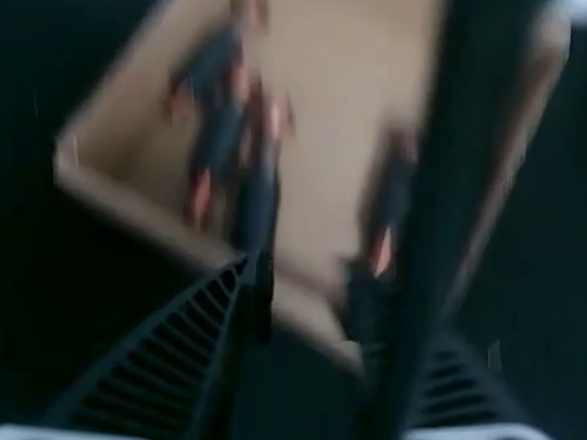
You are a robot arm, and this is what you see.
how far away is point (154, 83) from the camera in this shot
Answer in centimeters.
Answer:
27.0 centimeters
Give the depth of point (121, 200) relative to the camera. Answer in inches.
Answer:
8.7 inches
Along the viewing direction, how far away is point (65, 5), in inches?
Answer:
12.3 inches
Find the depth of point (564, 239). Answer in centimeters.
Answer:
24.7 centimeters
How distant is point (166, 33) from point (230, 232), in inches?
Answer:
4.0 inches
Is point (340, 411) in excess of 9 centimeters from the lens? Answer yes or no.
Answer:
yes
